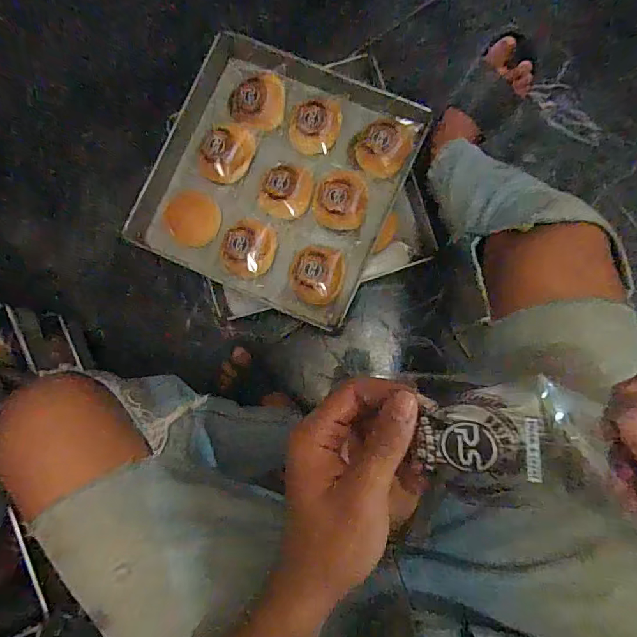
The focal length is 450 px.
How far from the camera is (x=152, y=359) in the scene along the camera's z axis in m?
0.86

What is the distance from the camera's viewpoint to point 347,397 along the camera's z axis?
264 millimetres

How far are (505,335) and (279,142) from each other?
1.820ft

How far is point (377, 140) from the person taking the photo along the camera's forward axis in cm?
77.2

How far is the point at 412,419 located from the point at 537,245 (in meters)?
0.27

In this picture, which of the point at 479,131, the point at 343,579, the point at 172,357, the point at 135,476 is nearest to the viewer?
the point at 343,579

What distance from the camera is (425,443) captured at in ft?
0.86

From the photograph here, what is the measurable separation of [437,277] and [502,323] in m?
0.41

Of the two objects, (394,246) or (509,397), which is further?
(394,246)

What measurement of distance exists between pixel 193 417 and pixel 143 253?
0.46 m

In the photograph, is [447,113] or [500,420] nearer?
[500,420]

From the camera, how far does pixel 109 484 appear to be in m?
0.38

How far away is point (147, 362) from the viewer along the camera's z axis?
853 mm

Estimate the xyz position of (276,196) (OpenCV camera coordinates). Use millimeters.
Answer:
(-72, -209, 776)

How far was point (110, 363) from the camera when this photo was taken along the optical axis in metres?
0.82

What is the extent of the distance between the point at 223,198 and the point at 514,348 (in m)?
0.58

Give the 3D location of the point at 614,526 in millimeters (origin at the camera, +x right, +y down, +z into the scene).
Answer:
(223, 156, 340)

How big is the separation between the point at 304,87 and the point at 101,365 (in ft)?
2.00

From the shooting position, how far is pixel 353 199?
2.526ft

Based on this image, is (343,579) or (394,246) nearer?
(343,579)

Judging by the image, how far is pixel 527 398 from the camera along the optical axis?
233mm

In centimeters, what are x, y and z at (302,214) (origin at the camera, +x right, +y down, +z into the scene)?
(-2.8, -17.9, 77.7)

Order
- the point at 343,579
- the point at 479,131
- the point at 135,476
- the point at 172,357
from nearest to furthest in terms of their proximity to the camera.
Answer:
1. the point at 343,579
2. the point at 135,476
3. the point at 479,131
4. the point at 172,357
